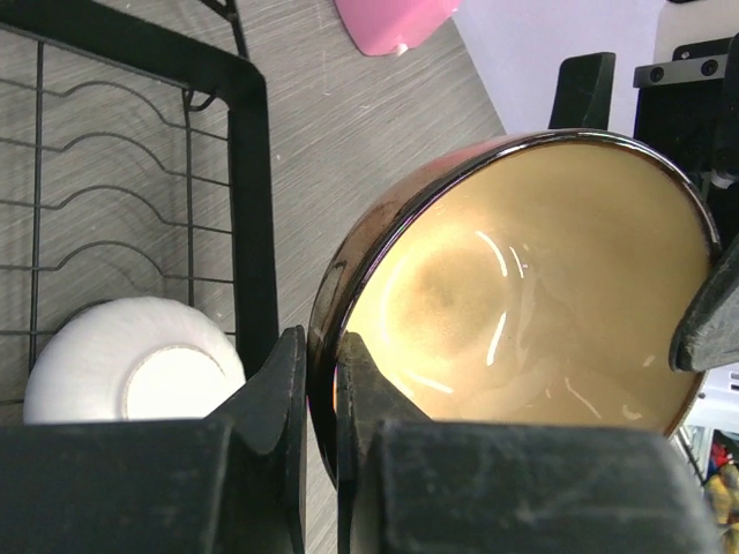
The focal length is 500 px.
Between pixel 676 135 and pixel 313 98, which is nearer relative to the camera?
pixel 676 135

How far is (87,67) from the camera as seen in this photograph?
0.312m

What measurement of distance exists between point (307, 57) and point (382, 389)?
434 mm

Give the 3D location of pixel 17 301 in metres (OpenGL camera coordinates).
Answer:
(-0.198, -0.014, -0.264)

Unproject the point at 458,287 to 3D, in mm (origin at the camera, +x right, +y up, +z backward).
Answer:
(31, -4, -179)

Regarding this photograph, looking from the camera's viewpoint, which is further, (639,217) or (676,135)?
(676,135)

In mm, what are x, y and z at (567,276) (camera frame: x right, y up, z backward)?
(68, 0, -179)

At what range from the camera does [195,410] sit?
23.8cm

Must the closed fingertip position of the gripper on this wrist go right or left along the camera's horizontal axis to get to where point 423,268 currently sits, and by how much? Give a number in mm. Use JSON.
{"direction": "right", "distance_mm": 33}

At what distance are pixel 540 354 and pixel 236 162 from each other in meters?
0.262

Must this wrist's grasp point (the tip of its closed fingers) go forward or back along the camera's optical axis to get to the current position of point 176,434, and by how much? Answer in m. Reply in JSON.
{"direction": "back", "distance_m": 0.114}

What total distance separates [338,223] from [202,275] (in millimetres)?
145

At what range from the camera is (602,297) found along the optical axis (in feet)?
0.579

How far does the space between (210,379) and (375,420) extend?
0.188 meters

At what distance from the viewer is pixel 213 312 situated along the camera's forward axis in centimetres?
34.7

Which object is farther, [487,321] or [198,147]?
[198,147]

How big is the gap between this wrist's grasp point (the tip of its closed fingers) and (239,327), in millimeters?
210

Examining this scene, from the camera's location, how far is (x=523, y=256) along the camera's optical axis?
17.9 cm

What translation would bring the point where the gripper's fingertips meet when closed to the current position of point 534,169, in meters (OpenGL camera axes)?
(0.063, 0.051, -0.002)

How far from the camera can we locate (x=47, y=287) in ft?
0.905

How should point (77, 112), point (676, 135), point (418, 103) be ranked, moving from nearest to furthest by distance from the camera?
1. point (676, 135)
2. point (77, 112)
3. point (418, 103)

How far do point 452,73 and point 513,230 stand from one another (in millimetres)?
516

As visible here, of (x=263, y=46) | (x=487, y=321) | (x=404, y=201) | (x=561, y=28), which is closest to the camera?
(x=404, y=201)

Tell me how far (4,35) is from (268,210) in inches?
7.50

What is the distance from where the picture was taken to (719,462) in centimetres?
125.7

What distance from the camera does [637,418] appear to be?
6.86 inches

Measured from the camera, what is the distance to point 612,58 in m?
0.225
